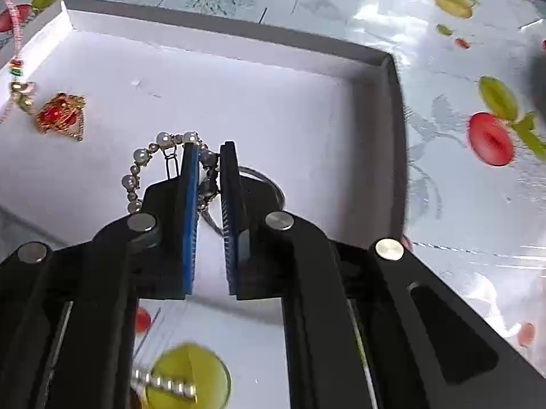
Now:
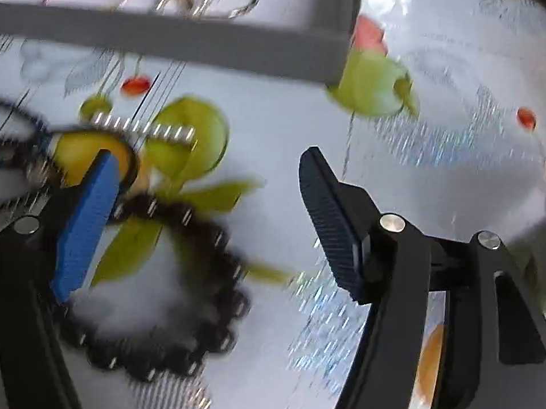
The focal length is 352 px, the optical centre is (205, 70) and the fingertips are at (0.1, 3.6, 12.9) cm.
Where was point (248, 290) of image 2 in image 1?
out of view
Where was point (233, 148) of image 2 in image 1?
[233, 402]
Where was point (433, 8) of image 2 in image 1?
[471, 199]
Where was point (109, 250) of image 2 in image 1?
out of view
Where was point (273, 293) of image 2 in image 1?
out of view
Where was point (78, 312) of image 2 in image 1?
out of view
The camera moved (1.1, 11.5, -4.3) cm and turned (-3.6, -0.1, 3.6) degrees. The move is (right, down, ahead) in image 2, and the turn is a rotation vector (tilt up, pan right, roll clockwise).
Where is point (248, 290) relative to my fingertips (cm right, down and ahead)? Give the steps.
In image 1: out of view, so can't triangulate
Depth: about 11.8 cm
Right of the camera: about 1.7 cm
Down from the camera: about 8.7 cm
Offset = (right, down, depth) - fingertips = (1.7, 8.7, 11.8) - (0.1, 3.6, 12.9) = (1.6, 5.1, -1.1) cm
Between the fingers? no
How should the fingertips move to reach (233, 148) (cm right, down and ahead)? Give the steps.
In image 1: (233, 402)
Lens distortion: too large to triangulate
Depth: about 16.5 cm
Right of the camera = (x - centre x) * depth / focal length = (233 - 205) * 16.5 / 352 = 1.3 cm
Down from the camera = (y - centre y) * depth / focal length = (148 - 70) * 16.5 / 352 = 3.7 cm
Offset = (right, down, depth) - fingertips = (1.3, 3.7, 16.5) - (0.1, 3.6, 12.9) = (1.2, 0.1, 3.6) cm
Between the fingers? no
